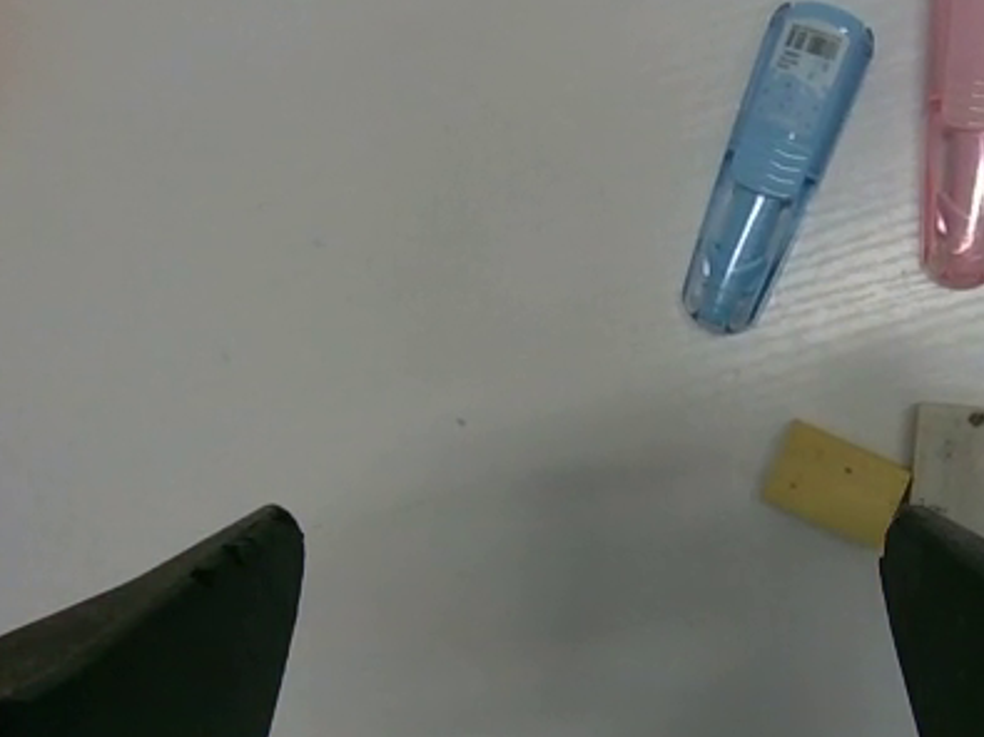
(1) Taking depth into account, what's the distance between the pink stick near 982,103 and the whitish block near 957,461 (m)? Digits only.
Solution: 0.084
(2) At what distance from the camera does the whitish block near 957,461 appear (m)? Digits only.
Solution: 0.232
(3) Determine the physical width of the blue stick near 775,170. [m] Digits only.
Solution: 0.024
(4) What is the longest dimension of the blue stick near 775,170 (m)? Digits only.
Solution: 0.084
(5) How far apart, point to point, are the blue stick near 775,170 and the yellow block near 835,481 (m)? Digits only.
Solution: 0.077
